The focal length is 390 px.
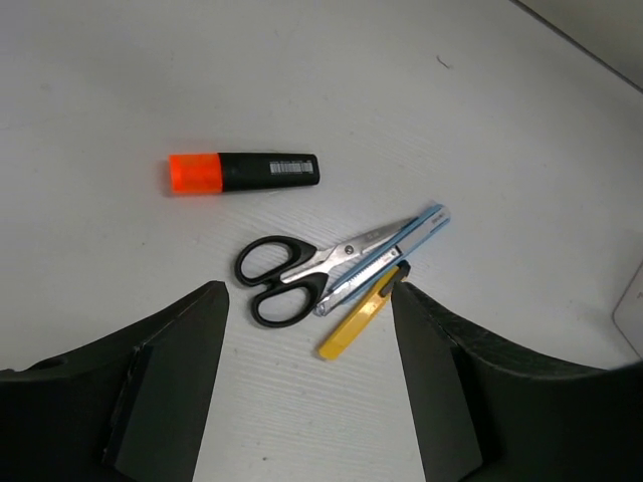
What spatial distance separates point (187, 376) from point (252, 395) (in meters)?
0.171

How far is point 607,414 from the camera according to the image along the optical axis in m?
0.041

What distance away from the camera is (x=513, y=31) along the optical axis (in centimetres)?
41.0

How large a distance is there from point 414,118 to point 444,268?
13.3 cm

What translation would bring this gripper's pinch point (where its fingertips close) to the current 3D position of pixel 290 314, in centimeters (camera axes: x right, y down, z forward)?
(-1.8, 3.2, 13.0)

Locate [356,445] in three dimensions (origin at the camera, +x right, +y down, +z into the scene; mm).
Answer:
(23, 143, 282)

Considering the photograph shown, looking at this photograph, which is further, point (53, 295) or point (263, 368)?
point (263, 368)

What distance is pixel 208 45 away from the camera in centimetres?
28.8

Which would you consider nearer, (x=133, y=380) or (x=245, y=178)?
(x=133, y=380)

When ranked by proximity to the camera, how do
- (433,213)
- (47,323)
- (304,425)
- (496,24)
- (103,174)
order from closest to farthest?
1. (47,323)
2. (103,174)
3. (304,425)
4. (433,213)
5. (496,24)

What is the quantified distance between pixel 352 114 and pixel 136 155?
0.549ft

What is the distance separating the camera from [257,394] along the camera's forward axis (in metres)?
0.263

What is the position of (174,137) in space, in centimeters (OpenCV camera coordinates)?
(-10.3, -7.5, 26.9)

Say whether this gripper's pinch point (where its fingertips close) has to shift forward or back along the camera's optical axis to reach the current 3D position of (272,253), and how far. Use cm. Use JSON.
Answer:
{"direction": "forward", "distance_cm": 13.2}

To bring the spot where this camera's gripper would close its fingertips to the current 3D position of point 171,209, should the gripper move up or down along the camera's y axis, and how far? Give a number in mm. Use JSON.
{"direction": "up", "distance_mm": 41}

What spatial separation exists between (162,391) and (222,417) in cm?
18.5

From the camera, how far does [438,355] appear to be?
0.291ft

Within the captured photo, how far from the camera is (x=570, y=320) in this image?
1.235ft

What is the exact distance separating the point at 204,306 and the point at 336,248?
186 mm

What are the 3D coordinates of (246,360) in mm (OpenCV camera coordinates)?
(-52, 77, 264)

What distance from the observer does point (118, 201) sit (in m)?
0.250

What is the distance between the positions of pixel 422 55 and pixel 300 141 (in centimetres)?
15.5

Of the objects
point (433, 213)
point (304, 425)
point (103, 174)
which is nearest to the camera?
point (103, 174)

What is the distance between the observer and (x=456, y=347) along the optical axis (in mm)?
82

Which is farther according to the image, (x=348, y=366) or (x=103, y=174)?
(x=348, y=366)

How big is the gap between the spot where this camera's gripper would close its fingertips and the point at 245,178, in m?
0.141

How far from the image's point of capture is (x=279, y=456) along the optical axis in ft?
0.860
